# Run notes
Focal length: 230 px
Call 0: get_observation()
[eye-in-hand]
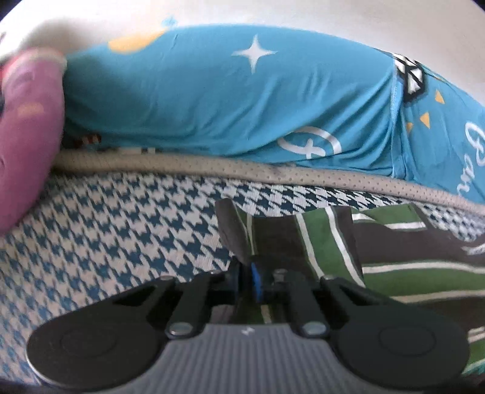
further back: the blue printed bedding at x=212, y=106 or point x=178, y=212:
The blue printed bedding at x=212, y=106.
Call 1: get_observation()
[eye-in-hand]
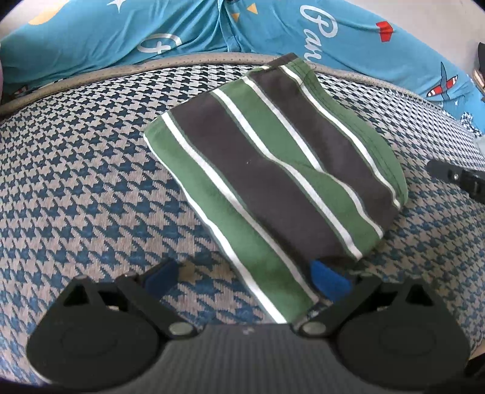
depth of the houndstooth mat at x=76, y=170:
185 mm.
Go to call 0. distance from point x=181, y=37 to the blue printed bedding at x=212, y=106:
109 mm.
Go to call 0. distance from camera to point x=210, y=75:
232 mm.
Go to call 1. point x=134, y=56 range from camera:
307 mm.
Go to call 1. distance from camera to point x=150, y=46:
303 mm.
